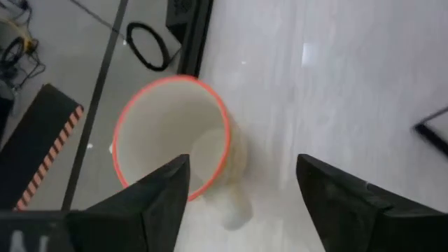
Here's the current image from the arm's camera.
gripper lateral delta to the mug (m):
left by 0.051
